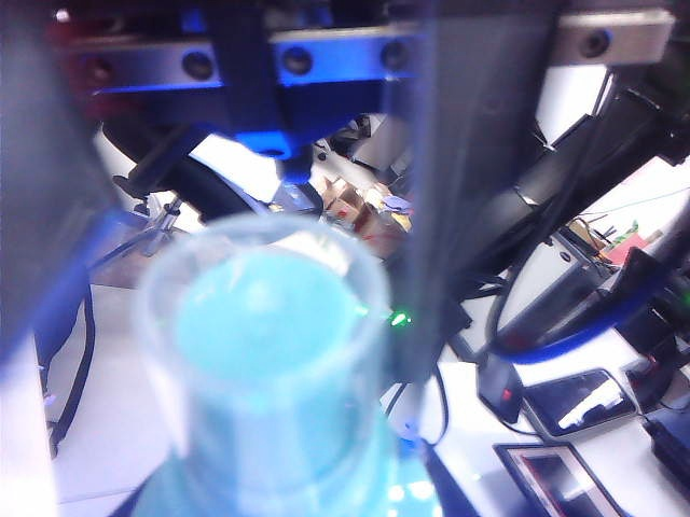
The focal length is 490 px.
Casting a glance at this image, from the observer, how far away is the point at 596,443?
715 millimetres

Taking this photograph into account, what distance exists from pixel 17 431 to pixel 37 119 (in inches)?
8.73

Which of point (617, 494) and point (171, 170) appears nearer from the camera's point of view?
point (617, 494)

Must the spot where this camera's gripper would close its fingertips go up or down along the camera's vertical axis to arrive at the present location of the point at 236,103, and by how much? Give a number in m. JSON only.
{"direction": "up", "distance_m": 0.072}

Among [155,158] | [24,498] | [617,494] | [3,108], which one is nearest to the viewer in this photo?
[3,108]

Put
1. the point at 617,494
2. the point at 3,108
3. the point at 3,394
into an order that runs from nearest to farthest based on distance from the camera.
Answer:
1. the point at 3,108
2. the point at 3,394
3. the point at 617,494

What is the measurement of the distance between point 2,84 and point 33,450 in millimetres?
230

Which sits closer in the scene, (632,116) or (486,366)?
(632,116)

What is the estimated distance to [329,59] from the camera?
10.4cm

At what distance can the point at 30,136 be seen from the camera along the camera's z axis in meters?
0.086

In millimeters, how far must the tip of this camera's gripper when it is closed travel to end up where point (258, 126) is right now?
72

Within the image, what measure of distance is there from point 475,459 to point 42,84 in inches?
20.74

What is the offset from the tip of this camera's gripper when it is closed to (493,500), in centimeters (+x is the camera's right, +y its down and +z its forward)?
(14.6, 19.9, 38.9)

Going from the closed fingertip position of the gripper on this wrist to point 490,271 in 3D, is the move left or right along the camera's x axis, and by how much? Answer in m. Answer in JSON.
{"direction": "right", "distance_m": 0.114}

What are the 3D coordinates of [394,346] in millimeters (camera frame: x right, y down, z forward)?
(31, 67, 378)

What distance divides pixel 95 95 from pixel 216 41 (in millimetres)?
31

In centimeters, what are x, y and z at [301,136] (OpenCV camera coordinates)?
(-1.3, -3.0, 12.0)

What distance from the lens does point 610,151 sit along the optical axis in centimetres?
35.5

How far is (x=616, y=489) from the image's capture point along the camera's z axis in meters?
0.650

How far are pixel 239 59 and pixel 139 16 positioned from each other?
0.077ft

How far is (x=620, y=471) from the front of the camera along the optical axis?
0.695 meters

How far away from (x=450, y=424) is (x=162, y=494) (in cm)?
49.7

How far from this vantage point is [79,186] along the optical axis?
0.102 metres

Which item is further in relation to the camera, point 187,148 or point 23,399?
point 187,148

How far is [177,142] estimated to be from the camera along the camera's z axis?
96.2cm

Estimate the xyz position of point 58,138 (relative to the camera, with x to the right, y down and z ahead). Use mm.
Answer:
(-57, -23, 95)

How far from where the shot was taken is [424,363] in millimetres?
387
